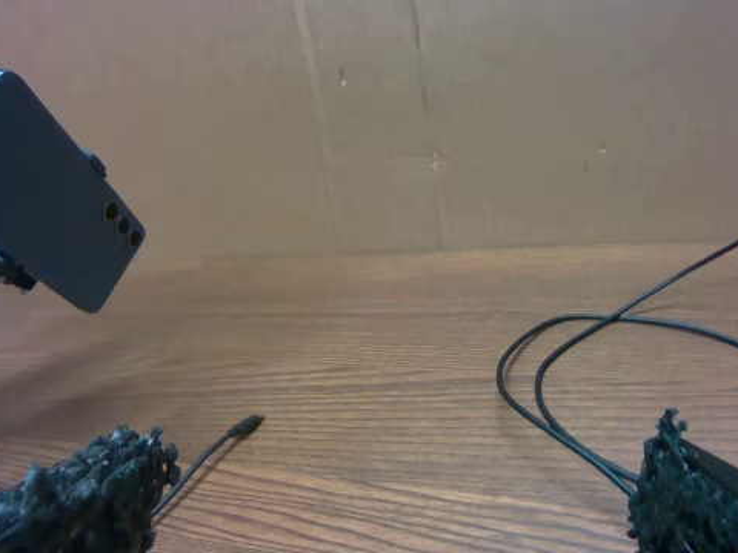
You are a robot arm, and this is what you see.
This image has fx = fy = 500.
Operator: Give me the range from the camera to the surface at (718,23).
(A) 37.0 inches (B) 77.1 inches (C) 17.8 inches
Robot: C
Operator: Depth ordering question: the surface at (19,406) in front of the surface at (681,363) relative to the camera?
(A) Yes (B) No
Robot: B
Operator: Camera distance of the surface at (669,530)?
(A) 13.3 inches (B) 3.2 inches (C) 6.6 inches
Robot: B
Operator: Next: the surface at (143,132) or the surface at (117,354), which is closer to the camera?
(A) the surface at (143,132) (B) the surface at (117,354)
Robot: B
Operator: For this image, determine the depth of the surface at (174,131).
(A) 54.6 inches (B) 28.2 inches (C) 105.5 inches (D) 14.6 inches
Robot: B
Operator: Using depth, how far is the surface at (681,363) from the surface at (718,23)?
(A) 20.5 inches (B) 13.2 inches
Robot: B
